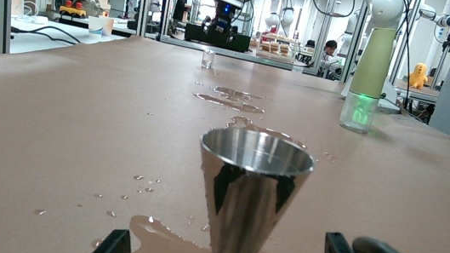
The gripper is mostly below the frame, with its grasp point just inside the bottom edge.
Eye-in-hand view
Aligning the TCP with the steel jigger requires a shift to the right.
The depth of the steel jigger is 0.115m.
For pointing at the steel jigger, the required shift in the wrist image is up.
